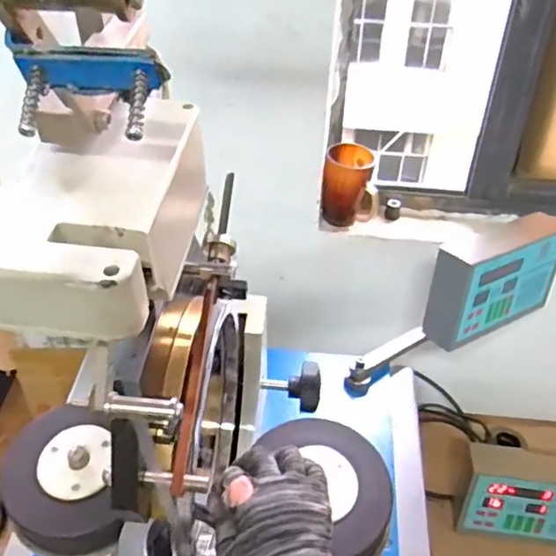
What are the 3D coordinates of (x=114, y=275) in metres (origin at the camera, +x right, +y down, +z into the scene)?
(-0.058, -0.001, 0.211)

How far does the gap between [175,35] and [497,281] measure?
563 millimetres

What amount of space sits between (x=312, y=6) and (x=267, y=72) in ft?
0.339

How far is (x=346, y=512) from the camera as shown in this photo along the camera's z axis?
50.3 centimetres

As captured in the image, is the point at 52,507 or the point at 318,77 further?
the point at 318,77

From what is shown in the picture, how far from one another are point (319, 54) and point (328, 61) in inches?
0.61

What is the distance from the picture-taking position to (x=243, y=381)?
702 mm

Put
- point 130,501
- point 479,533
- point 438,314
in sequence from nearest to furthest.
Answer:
point 130,501 < point 438,314 < point 479,533

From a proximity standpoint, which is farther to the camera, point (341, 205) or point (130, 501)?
point (341, 205)

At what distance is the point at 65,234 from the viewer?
0.752 ft

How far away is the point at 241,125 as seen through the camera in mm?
862

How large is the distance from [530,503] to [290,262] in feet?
1.720

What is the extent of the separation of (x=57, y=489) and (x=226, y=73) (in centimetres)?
57.7

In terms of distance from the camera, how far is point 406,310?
1022 millimetres

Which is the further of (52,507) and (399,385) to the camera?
(399,385)

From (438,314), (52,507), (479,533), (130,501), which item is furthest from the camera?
(479,533)

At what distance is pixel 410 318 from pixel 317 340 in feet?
0.571

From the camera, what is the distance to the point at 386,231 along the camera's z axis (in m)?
0.973

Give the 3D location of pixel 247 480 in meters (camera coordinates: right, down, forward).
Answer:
(-0.024, 0.160, 0.470)

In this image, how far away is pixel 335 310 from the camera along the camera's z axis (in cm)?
105.6

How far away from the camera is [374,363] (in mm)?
860

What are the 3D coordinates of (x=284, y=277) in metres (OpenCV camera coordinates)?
(0.011, -0.001, 1.015)

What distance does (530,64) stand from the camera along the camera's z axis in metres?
0.889
